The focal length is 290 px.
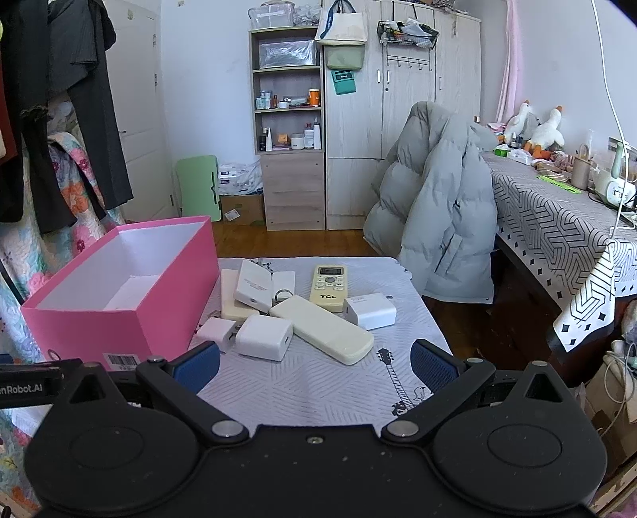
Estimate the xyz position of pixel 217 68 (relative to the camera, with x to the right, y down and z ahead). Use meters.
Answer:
(-0.739, -1.577, 1.772)

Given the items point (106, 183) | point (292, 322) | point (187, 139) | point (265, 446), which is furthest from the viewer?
point (187, 139)

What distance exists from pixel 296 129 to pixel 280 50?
0.617 m

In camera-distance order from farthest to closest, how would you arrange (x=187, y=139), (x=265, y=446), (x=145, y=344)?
1. (x=187, y=139)
2. (x=145, y=344)
3. (x=265, y=446)

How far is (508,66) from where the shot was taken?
1.156m

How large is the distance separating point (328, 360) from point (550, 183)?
0.926 m

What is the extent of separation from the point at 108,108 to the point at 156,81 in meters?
1.442

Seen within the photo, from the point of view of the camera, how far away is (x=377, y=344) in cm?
34.5

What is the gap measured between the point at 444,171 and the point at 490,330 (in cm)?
63.1

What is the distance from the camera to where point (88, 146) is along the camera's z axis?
79.1 centimetres

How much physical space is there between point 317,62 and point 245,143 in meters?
0.848

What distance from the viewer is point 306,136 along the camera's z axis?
1.922m

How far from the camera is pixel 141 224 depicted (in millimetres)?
466

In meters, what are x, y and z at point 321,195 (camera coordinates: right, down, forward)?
(0.051, -0.577, 2.077)

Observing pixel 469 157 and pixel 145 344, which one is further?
pixel 469 157

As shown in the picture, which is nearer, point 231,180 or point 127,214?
point 127,214

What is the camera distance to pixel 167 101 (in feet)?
6.263

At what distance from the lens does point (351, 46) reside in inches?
55.62

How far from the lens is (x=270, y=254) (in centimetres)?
193.2

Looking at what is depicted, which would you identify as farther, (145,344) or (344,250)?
(344,250)

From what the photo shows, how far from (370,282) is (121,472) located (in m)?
0.459

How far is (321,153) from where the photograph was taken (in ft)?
6.289

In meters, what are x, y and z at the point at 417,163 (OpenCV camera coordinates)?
(0.348, -0.377, 0.909)
